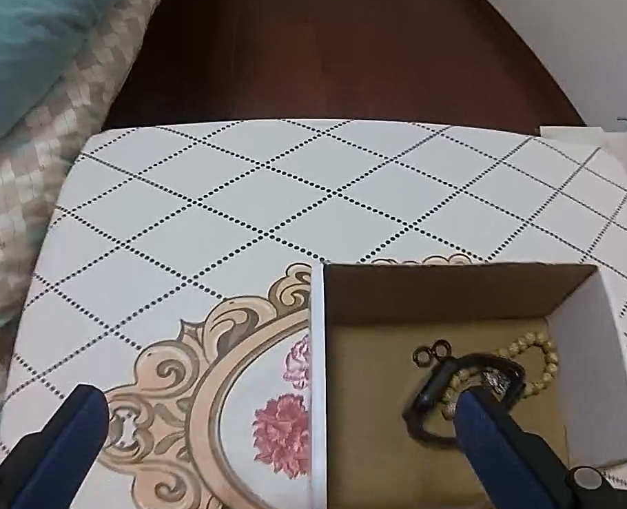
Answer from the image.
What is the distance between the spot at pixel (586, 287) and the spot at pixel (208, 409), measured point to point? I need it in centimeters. Approximately 24.0 cm
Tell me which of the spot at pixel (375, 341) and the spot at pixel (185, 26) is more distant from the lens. The spot at pixel (185, 26)
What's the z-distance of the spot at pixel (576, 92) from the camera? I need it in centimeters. Approximately 97.9 cm
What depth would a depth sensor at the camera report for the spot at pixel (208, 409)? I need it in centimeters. Approximately 22.8 cm
